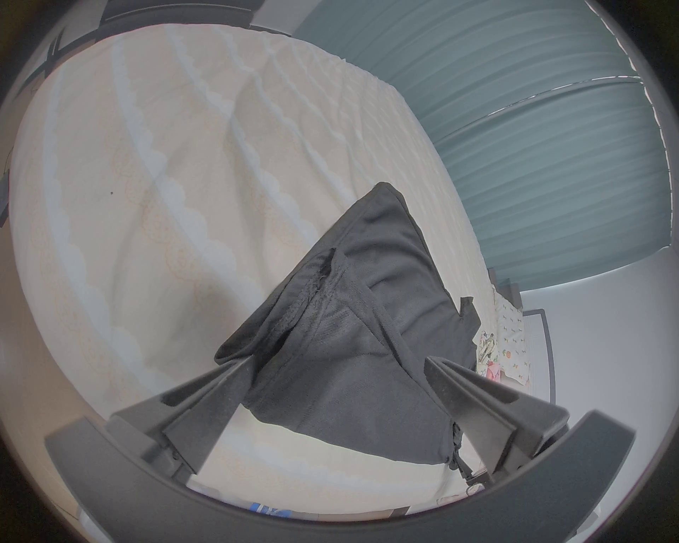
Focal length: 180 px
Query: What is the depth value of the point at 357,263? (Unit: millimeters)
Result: Roughly 182 millimeters
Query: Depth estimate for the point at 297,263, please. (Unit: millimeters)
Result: Roughly 143 millimeters
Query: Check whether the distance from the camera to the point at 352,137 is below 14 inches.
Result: Yes
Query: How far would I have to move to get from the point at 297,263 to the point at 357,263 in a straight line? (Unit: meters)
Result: Roughly 0.064 meters
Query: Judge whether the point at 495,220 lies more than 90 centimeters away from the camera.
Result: Yes
